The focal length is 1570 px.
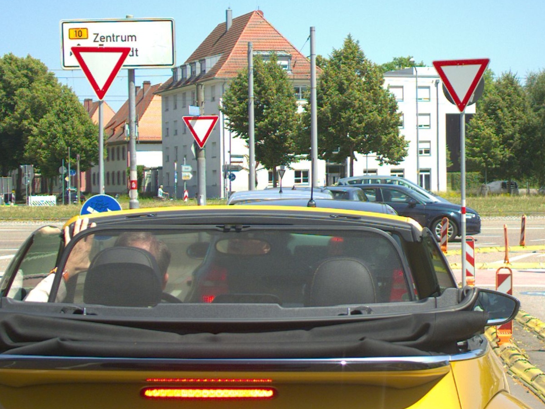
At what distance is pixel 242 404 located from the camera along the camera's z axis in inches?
132

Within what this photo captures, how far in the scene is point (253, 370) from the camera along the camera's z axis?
3.65 m

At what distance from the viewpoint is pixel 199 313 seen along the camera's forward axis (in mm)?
4638

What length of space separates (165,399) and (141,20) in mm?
22521

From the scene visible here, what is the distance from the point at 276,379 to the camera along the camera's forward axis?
140 inches

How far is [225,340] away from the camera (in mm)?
3765

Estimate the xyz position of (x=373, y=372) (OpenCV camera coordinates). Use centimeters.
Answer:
(24, 39, 364)

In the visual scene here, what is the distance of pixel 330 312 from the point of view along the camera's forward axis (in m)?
4.63

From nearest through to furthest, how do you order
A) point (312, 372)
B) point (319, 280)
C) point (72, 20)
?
point (312, 372) < point (319, 280) < point (72, 20)

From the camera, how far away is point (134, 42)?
2554 cm

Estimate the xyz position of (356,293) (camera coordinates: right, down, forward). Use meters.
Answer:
(0.25, 0.26, 4.60)

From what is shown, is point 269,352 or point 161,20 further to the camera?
point 161,20

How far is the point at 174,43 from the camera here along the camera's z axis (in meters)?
25.6

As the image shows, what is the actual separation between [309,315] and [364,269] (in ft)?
0.70

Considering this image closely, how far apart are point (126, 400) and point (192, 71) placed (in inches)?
885

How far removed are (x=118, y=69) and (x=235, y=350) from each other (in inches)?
707

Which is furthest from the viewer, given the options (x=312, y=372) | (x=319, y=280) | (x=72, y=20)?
(x=72, y=20)

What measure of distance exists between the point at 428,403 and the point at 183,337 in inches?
26.0

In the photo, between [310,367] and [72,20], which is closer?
[310,367]

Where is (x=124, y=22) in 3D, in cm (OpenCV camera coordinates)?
(-240, -294, 2555)

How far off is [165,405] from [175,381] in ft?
0.60

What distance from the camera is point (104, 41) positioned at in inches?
1003

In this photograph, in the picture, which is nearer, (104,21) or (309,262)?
(309,262)
